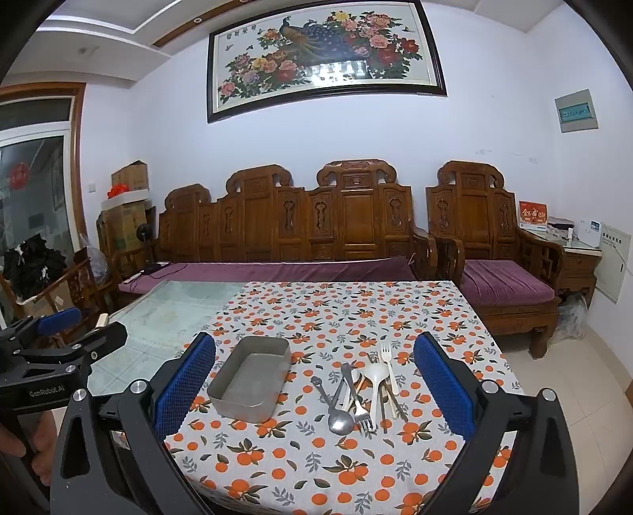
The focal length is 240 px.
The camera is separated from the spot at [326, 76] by 131.9 cm.
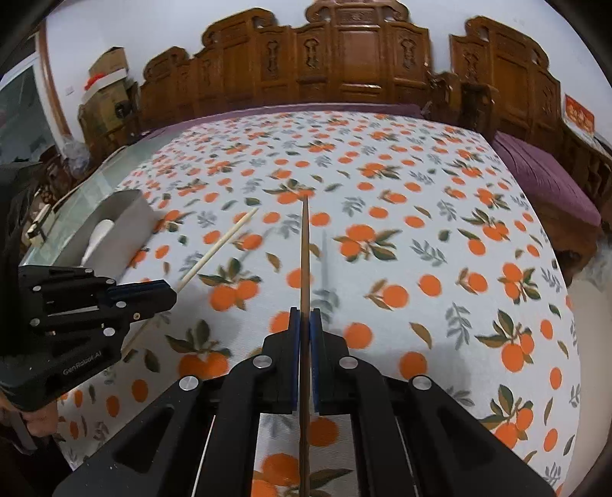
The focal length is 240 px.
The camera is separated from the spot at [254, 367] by 7.5 cm.
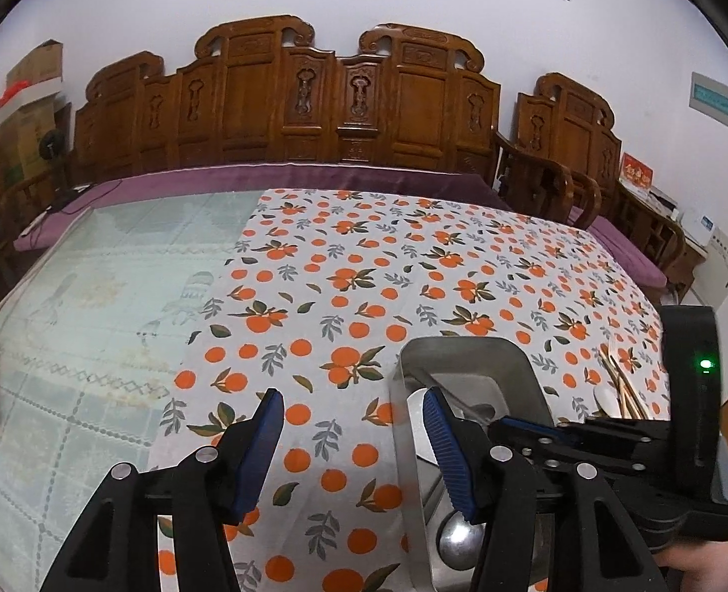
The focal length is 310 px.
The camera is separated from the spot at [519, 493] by 5.9 cm.
